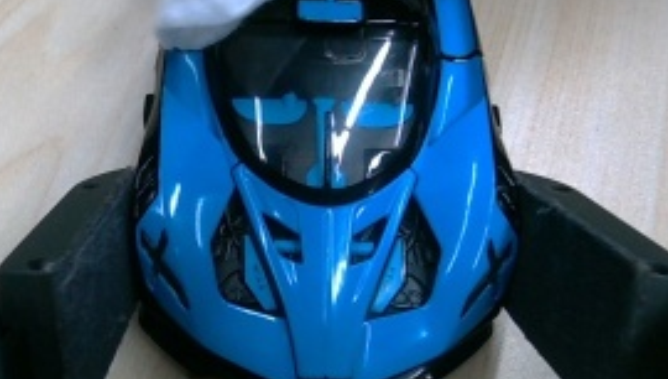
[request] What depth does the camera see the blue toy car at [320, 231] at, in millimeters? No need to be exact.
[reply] 80
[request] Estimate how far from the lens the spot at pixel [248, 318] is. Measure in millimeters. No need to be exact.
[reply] 78
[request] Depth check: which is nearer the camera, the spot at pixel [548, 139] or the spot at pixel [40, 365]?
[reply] spot at pixel [40, 365]
